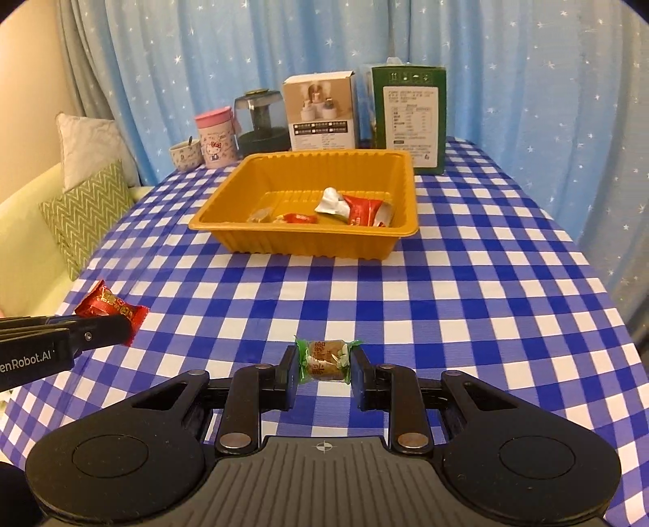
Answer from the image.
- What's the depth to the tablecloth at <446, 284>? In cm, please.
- It's about 31 cm away.
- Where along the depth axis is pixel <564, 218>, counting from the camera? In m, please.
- 0.73 m from the camera.
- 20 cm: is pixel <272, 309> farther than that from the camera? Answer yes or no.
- Yes.
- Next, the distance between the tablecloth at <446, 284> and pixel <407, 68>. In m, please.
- I get 0.35 m.
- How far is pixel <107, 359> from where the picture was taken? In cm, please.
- Its depth is about 28 cm.
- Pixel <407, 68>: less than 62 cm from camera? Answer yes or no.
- Yes.
